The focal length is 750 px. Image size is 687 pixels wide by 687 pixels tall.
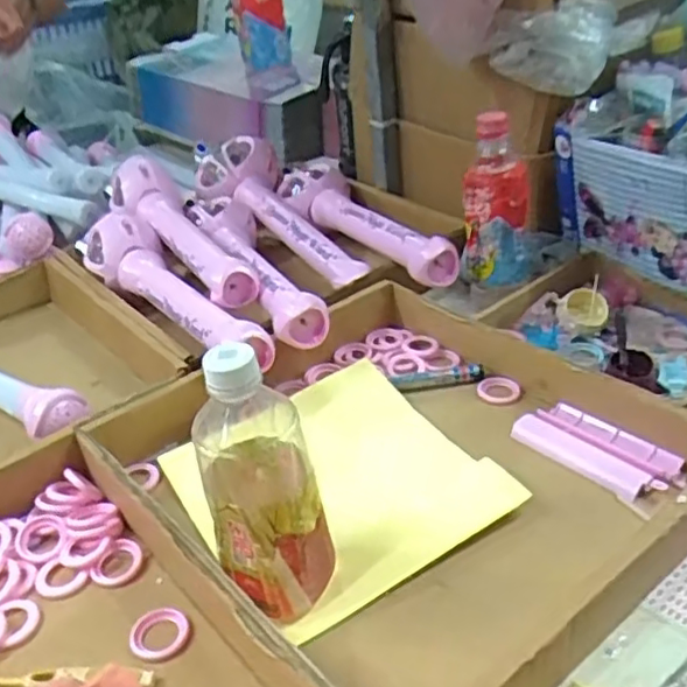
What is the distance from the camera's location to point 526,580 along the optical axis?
19.50 inches

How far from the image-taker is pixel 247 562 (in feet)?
1.527

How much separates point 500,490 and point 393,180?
0.514 meters

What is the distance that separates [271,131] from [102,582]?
0.802m

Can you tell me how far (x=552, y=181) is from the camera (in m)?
0.800

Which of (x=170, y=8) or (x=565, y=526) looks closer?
(x=565, y=526)

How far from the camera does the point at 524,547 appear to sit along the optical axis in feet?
1.696

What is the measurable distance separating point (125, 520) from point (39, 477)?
8.7 centimetres

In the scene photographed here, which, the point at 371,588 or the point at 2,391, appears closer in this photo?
the point at 371,588

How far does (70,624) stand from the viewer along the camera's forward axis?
495 millimetres

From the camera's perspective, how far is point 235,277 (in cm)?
69.9

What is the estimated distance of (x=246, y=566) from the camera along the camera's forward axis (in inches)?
18.39

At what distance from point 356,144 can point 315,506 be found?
2.211 ft

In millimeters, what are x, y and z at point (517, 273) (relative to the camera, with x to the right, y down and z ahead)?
(177, -71, 766)

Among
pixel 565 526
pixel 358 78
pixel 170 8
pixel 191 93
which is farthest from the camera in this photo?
pixel 170 8

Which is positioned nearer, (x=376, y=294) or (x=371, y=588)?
(x=371, y=588)

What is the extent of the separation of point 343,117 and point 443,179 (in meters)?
0.206

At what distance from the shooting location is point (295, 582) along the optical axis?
1.534ft

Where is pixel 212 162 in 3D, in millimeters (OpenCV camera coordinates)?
(-167, -231, 956)

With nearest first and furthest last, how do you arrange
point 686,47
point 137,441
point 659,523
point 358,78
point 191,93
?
point 659,523, point 137,441, point 686,47, point 358,78, point 191,93

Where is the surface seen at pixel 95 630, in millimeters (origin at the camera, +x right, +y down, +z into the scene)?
(-163, 188, 490)

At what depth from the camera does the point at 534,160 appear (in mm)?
780

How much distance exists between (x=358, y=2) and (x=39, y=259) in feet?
1.563
